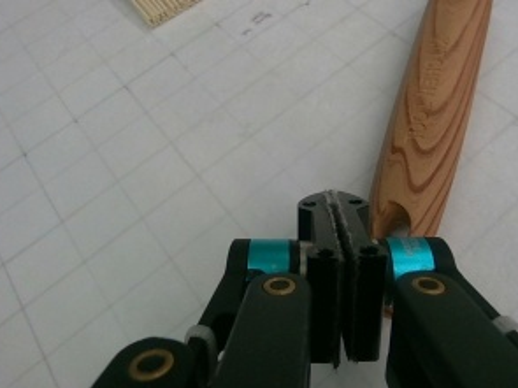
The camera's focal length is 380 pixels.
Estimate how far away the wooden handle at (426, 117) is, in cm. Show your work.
Actual size ≈ 2.3 cm
Endpoints: (393, 109), (464, 127)
Size in the image = √((464 - 393)² + (127 - 109)²) = 73 px
Distance = focal length × actual size / size in the image = 380 × 2.3 / 73 = 12.0 cm
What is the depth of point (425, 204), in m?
0.112
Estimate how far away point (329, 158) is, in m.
0.132
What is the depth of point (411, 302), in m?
0.063
